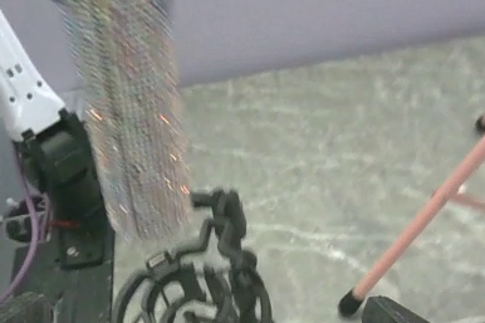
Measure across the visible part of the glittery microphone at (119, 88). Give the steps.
True span ≈ 3.4 cm
Opposite edges: (84, 92), (176, 82)
Span in pixels = √((176 − 84)² + (92 − 82)²) = 93 px
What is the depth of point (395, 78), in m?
0.83
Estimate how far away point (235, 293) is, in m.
0.33
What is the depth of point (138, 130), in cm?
20.3
